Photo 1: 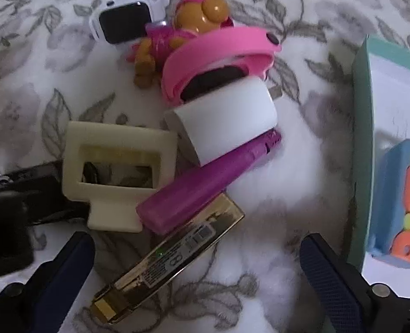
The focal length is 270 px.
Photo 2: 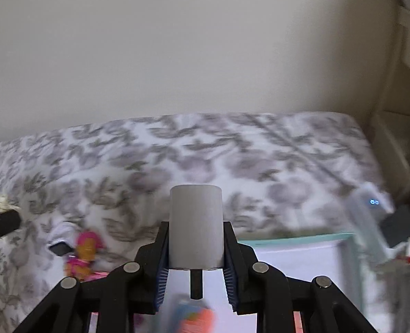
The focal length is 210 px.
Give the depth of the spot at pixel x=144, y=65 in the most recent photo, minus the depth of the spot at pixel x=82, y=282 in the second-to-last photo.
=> 10.3 inches
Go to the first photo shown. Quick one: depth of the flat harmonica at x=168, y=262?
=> 4.1 inches
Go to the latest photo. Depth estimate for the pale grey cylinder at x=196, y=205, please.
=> 3.9 inches
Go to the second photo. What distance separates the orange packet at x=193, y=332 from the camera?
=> 6.4 inches
